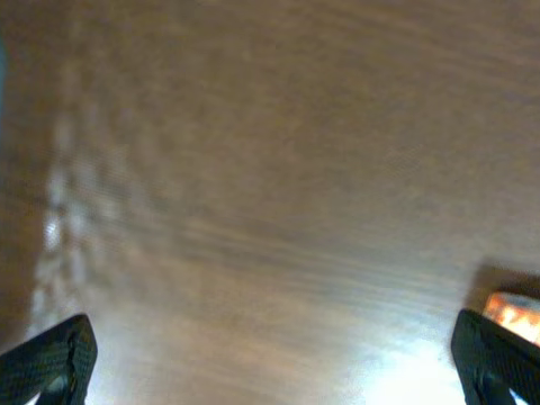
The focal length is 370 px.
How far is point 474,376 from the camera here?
0.279 ft

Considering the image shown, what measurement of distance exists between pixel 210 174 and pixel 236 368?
6.29 inches

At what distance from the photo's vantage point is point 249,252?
10.57 inches

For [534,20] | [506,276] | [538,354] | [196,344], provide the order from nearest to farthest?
[538,354] → [534,20] → [506,276] → [196,344]

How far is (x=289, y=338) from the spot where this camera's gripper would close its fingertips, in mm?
202

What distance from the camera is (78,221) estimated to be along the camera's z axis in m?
0.279

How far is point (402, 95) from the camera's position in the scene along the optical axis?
0.229 meters

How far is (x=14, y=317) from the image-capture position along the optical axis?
0.310 m

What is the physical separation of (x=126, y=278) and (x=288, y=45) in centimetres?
20.9

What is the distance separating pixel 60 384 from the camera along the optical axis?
8.3cm

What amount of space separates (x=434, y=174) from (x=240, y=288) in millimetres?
160

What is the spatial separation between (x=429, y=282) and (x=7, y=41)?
0.337m

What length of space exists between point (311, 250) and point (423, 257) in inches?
3.10

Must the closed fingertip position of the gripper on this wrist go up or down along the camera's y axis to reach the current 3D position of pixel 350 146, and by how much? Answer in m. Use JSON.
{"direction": "up", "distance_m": 0.071}

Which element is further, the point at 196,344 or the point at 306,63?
the point at 196,344

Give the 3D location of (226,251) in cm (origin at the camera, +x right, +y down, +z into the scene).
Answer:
(-3.2, 3.6, 27.0)

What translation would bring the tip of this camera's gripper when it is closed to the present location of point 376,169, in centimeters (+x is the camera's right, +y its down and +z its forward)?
(7.0, -5.6, 14.7)

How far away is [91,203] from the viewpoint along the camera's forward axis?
0.273m

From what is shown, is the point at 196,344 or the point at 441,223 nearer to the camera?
the point at 441,223

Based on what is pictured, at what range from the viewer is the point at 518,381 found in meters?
0.070

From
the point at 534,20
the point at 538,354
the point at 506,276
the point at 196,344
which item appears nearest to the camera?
the point at 538,354

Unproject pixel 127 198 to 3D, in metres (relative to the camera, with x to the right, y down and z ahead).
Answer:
(-0.104, -0.003, 0.269)

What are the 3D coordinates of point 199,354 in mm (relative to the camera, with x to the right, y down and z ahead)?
(-57, 124, 297)

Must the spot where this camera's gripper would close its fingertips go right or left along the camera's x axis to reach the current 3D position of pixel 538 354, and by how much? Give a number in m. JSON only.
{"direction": "right", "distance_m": 0.053}

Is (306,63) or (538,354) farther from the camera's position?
(306,63)

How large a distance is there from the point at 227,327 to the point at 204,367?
4.4 centimetres

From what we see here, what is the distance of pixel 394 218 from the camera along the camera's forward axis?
249 millimetres
